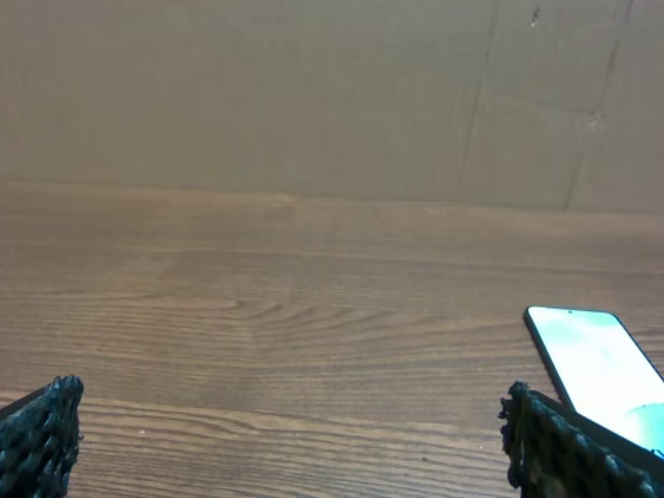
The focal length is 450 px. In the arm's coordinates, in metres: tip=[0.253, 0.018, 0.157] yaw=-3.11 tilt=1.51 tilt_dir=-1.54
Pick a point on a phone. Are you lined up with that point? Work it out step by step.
Phone: pixel (610, 386)
Going straight down, the gripper lands: below the image
Error right in the image ≈ 0.226 m
Error up in the image ≈ 0.158 m
Image right, in the arm's axes = (cos(yaw), sin(yaw)) = (cos(-3.11), sin(-3.11)) = (-1.000, -0.032)
Image up, in the arm's axes = (-sin(yaw), cos(yaw)) = (0.032, -1.000)
Move = error right × image right + error up × image up = 0.226 × (-1.000, -0.032) + 0.158 × (0.032, -1.000) = (-0.221, -0.165) m
Goal = tip + move = (0.253, 0.018) + (-0.221, -0.165) = (0.032, -0.147) m
Length of the move = √((-0.221)² + (-0.165)²) = 0.276 m
Lined up (within 0.02 m)? 0.276 ≥ 0.02, so no
